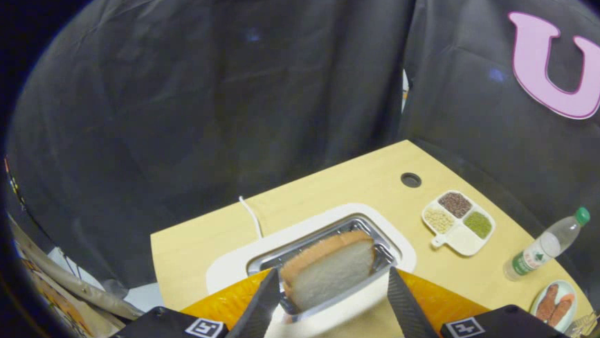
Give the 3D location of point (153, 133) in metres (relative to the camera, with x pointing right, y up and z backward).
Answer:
(-0.431, 0.125, -0.552)

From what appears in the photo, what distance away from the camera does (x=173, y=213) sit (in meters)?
0.73

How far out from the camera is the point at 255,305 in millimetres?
90

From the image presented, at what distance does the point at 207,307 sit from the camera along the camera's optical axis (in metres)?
0.08

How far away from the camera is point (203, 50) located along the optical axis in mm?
470

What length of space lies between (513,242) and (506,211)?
199 millimetres

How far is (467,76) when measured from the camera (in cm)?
43.7

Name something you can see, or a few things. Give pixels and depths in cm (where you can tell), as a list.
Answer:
- white toaster (226, 269): 19.4 cm
- bench (308, 201): 48.4 cm
- green cap (583, 217)
- white divided dish (462, 240): 33.4 cm
- white cord (252, 214)

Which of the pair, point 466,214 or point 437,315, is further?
point 466,214

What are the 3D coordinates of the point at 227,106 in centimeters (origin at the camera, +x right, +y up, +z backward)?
(-20.9, 20.1, -59.4)

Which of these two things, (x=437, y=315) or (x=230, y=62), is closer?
(x=437, y=315)

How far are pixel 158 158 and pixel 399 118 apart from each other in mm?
799

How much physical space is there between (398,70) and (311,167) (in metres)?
0.49

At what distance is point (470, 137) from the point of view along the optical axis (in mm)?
508

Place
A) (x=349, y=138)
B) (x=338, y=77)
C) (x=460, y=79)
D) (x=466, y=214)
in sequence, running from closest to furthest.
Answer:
(x=466, y=214)
(x=460, y=79)
(x=338, y=77)
(x=349, y=138)

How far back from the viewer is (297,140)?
725 millimetres

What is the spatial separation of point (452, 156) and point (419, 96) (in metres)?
0.24

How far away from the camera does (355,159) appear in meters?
0.59
